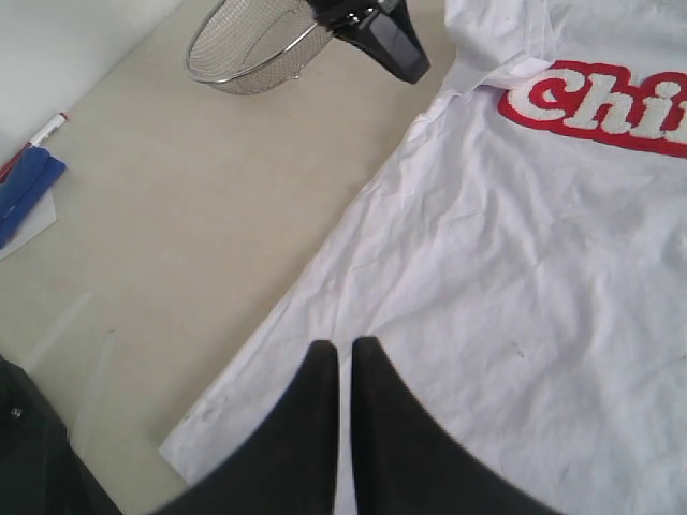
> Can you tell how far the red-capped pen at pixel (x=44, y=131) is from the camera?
0.835 m.
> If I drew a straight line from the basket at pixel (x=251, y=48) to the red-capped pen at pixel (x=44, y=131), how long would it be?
0.359 m.
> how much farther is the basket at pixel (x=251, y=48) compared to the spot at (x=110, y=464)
0.339 m.
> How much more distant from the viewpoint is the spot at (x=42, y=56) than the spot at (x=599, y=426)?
0.511 m.
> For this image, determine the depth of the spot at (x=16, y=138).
0.829 m.
